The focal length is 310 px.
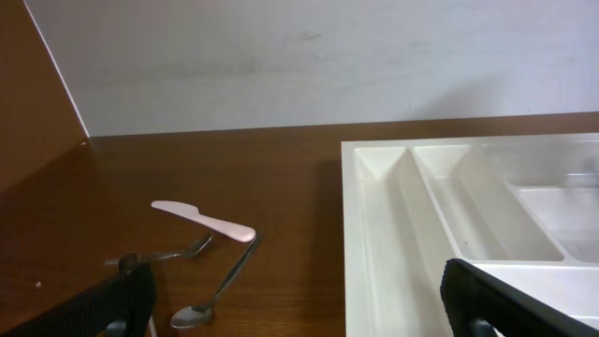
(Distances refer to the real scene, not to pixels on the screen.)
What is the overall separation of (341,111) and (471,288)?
21.31 inches

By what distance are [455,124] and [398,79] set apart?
0.137 m

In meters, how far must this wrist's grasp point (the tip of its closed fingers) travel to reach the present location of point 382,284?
0.219

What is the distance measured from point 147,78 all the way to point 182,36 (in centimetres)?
11.6

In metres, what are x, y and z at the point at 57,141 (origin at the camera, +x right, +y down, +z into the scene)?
(-0.489, -0.055, 0.605)

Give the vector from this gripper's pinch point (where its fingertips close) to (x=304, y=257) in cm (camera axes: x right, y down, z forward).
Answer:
(0.5, 6.0, 22.8)

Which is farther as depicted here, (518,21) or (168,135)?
(168,135)

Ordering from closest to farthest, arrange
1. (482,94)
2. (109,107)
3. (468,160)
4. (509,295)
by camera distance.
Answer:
1. (509,295)
2. (468,160)
3. (482,94)
4. (109,107)

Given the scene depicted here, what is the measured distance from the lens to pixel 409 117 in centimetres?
59.5

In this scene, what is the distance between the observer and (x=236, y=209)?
40.6 cm

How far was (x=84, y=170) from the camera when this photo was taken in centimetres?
54.3

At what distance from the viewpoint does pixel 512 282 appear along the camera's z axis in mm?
235

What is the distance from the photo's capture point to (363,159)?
420mm

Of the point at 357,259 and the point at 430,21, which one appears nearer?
the point at 357,259

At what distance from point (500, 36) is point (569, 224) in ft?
1.131

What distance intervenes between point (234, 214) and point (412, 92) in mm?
399

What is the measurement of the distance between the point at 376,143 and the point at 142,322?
378 millimetres

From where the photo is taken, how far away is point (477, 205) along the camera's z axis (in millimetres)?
363

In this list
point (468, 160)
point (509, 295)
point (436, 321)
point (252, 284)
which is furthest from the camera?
point (468, 160)

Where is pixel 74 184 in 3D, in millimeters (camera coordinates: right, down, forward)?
(-378, 26, 503)

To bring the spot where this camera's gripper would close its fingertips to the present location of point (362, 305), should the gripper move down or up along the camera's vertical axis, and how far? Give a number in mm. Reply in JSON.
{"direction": "down", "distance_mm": 63}

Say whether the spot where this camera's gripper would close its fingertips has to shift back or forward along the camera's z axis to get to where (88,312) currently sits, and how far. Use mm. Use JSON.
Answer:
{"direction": "back", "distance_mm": 28}

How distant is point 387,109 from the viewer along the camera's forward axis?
590 mm

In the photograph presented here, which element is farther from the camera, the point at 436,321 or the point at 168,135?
the point at 168,135

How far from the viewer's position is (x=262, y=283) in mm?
299

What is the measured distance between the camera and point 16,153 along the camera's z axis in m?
0.528

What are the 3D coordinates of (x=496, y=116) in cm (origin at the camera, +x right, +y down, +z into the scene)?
(37.6, -10.1, 57.8)
